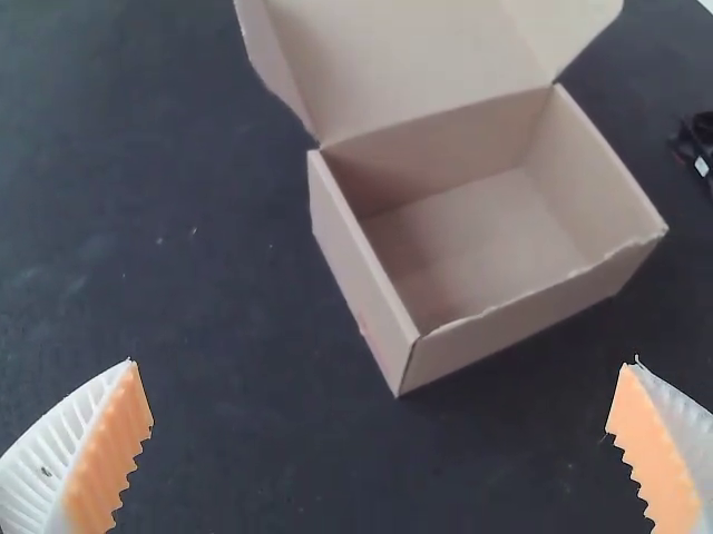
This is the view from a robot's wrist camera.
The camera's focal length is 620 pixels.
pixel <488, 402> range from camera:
366mm.
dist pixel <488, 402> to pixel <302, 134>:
242mm.
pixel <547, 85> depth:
364mm.
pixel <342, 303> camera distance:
391mm.
